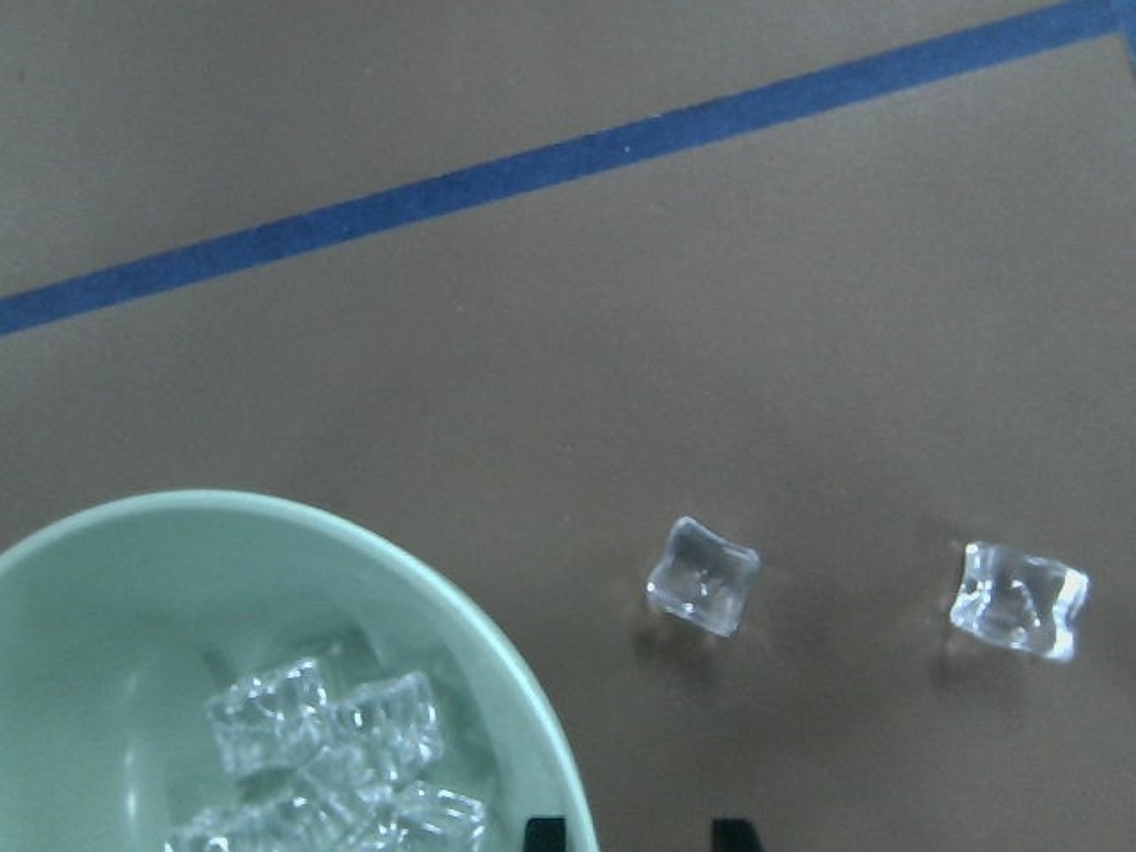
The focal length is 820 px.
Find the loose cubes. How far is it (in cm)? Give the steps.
Location: (702, 574)
Edge pixels: (661, 559), (747, 596)
Size in the image = √((747 − 661)² + (596 − 559)²) = 94 px
Actual size ≈ 2.0 cm
Distance from the camera = focal length × actual size / size in the image = 820 × 2.0 / 94 = 17.4 cm
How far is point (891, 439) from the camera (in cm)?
17.5
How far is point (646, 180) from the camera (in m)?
0.190
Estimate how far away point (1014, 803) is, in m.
0.164
